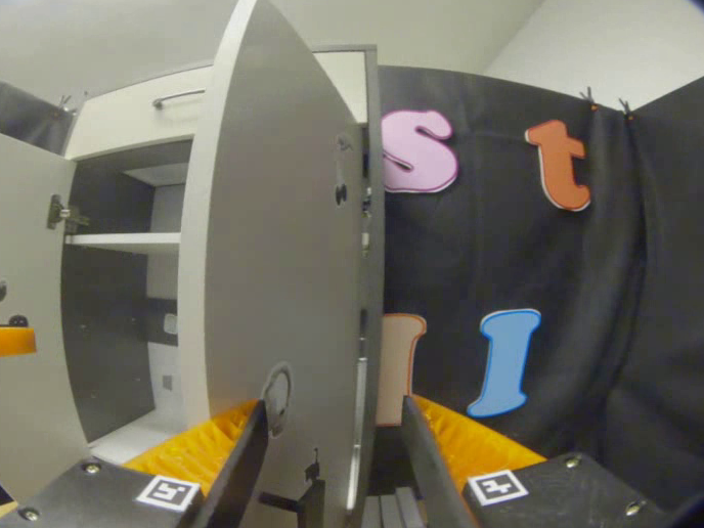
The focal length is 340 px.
### camera to the spot at pixel column 518, row 66 distance pls
141.4 cm

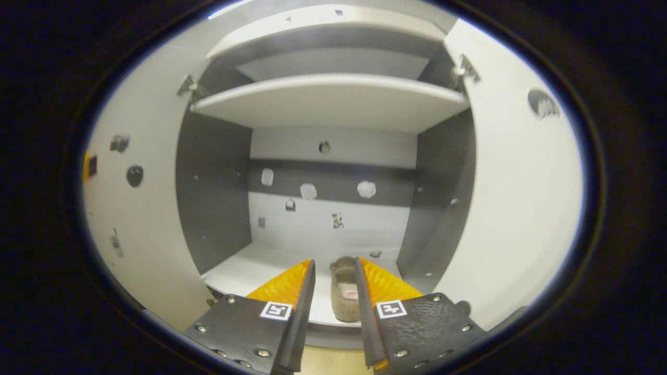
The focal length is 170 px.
### camera to the spot at pixel column 354, row 91 distance pls
19.1 cm

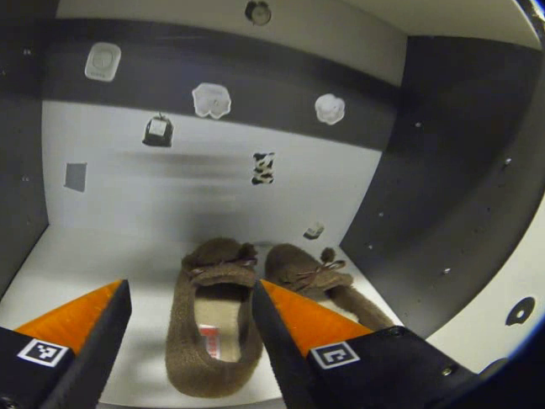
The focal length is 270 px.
### camera to the spot at pixel column 383, row 114 distance pls
37.6 cm

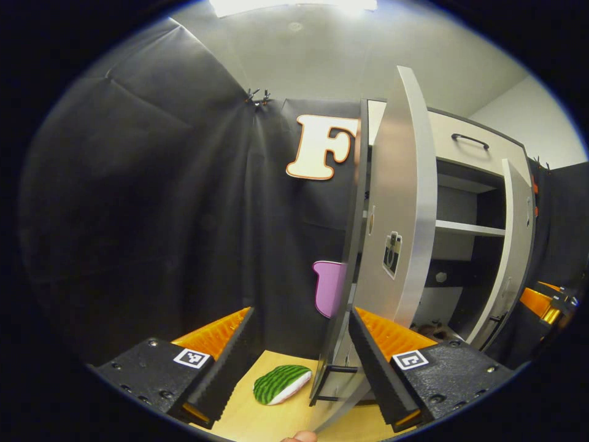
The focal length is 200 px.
### camera to the spot at pixel column 286, row 143 distance pls
71.5 cm

